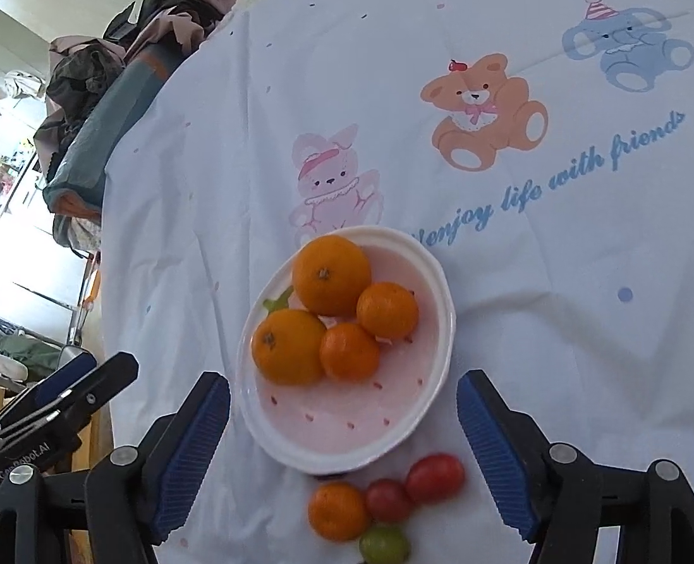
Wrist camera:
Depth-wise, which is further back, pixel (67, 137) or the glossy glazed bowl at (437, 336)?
Farther: pixel (67, 137)
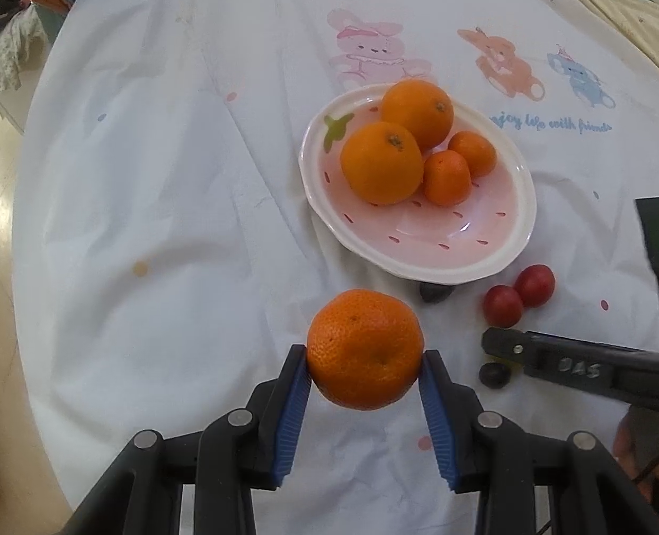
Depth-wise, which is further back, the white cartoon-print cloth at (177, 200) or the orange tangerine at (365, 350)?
Farther: the white cartoon-print cloth
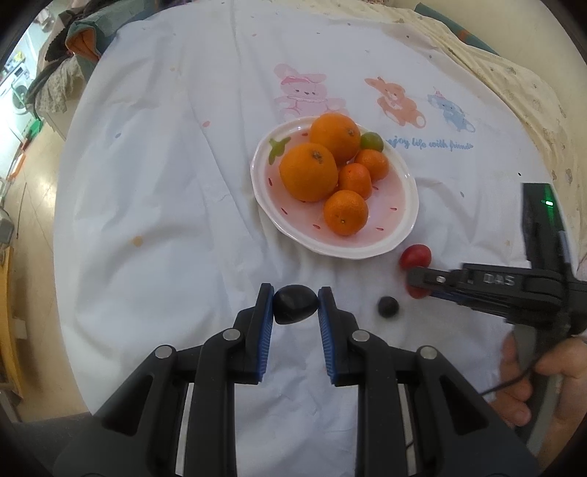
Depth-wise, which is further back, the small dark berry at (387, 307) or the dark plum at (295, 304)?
Farther: the small dark berry
